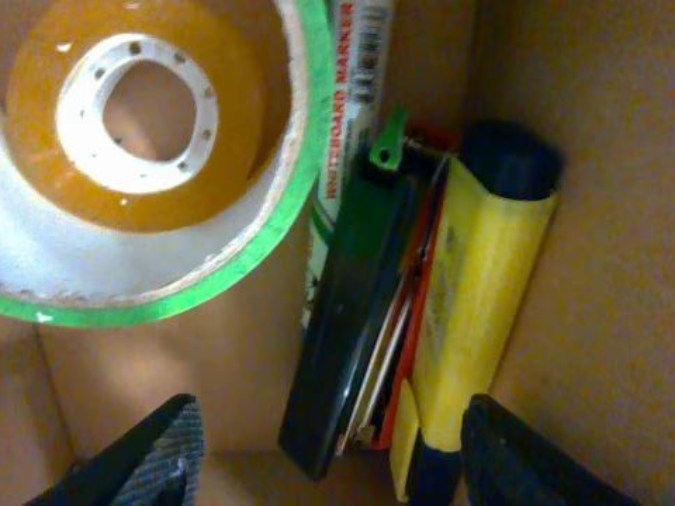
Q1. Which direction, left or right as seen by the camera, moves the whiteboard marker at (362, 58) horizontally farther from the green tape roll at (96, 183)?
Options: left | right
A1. right

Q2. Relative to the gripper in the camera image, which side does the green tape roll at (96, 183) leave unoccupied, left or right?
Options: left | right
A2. right

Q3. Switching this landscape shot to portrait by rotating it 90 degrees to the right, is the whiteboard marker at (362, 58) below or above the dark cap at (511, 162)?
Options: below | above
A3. above

